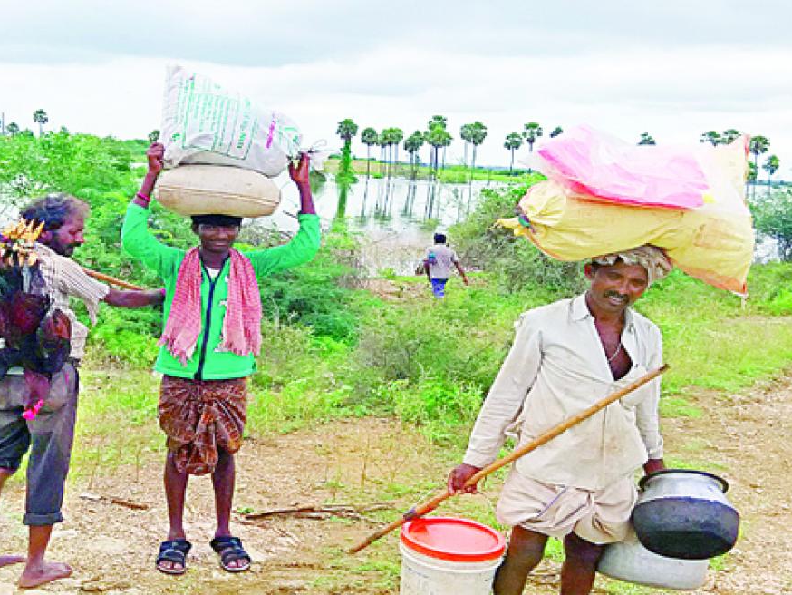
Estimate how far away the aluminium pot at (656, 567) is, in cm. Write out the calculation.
Opposite edges: (604, 550), (705, 583)
Actual size ~ 32.9 cm
Size in the image = sqrt((705 - 604)**2 + (583 - 550)**2) = 106 px
Focal length ~ 900 px
Depth = focal length * actual size / size in the image = 900 * 32.9 / 106 = 279.3 cm
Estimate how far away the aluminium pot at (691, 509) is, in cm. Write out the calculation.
Opposite edges: (631, 514), (739, 514)
Actual size ~ 32.0 cm
Size in the image = 739 - 631 = 108 px
Depth = focal length * actual size / size in the image = 900 * 32.0 / 108 = 266.7 cm
